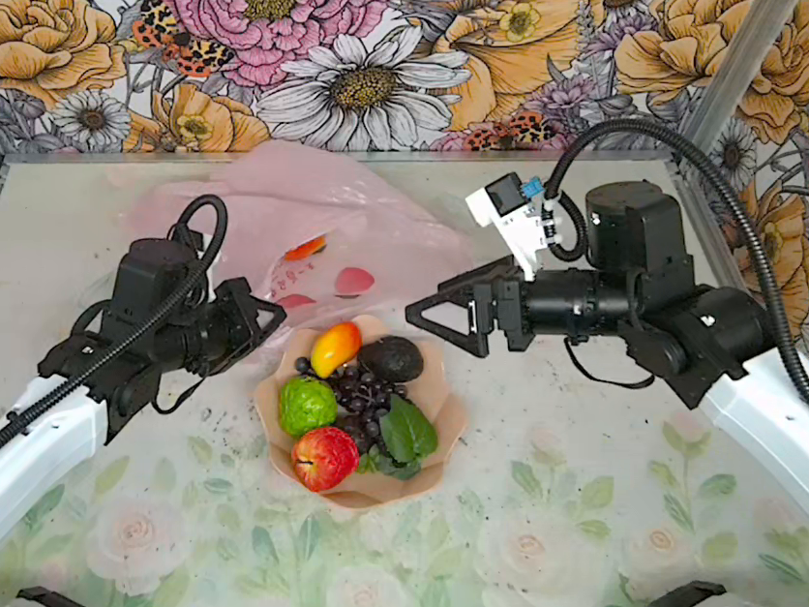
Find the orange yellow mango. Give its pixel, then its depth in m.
(336, 346), 0.920 m
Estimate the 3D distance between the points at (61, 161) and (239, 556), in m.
0.75
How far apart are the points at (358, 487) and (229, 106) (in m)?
0.64
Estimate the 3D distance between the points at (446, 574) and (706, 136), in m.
0.85
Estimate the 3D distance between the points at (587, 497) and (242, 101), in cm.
76.6
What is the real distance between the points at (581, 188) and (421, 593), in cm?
71.4
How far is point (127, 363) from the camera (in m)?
0.60
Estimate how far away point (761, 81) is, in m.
1.10
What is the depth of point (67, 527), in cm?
85.6
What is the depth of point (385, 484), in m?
0.87
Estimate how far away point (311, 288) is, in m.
1.07
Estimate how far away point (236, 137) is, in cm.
126.6
